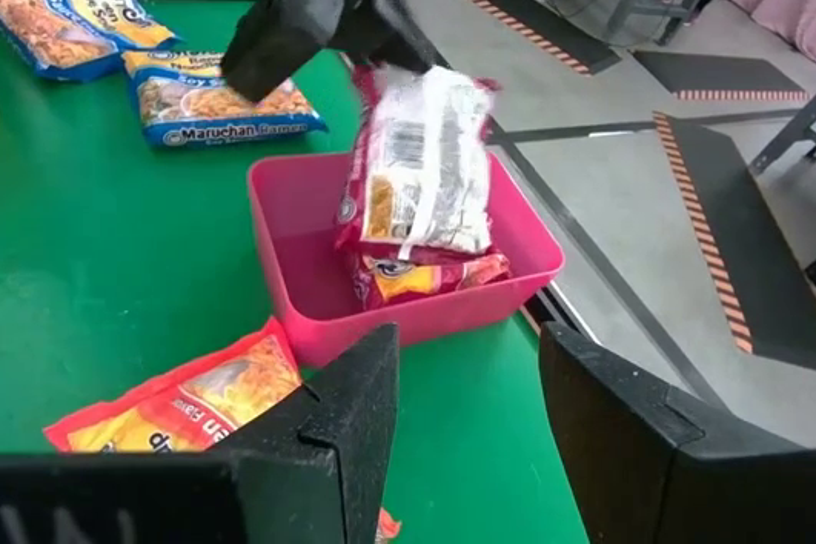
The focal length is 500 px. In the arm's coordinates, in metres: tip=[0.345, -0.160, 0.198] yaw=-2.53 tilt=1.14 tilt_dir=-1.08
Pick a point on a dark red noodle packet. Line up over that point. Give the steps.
Dark red noodle packet: at (414, 151)
Going straight down, the gripper lands: below the picture
Offset right in the picture ≈ -0.001 m
Offset up in the picture ≈ 0.199 m
Picture right, in the arm's axes = (cos(yaw), sin(yaw)) = (cos(-2.53), sin(-2.53)) = (-0.819, -0.574)
Picture up, in the arm's axes = (-sin(yaw), cos(yaw)) = (0.574, -0.819)
Move = offset right × picture right + offset up × picture up = -0.001 × (-0.819, -0.574) + 0.199 × (0.574, -0.819) = (0.115, -0.162) m
Goal = tip + move = (0.345, -0.160) + (0.115, -0.162) = (0.460, -0.322) m
Length of the move = √(0.115² + (-0.162)²) = 0.199 m
Lined up before the move (within 0.02 m)? 0.199 ≥ 0.02, so no
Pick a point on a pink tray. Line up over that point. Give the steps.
Pink tray: at (292, 245)
Going straight down, the gripper lands: below the picture
Offset right in the picture ≈ -0.067 m
Offset up in the picture ≈ 0.195 m
Picture right, in the arm's axes = (cos(yaw), sin(yaw)) = (cos(-2.53), sin(-2.53)) = (-0.819, -0.574)
Picture up, in the arm's axes = (-sin(yaw), cos(yaw)) = (0.574, -0.819)
Move = offset right × picture right + offset up × picture up = -0.067 × (-0.819, -0.574) + 0.195 × (0.574, -0.819) = (0.167, -0.121) m
Goal = tip + move = (0.345, -0.160) + (0.167, -0.121) = (0.512, -0.281) m
Length of the move = √(0.167² + (-0.121)²) = 0.206 m
Lined up before the move (within 0.02 m)? 0.206 ≥ 0.02, so no
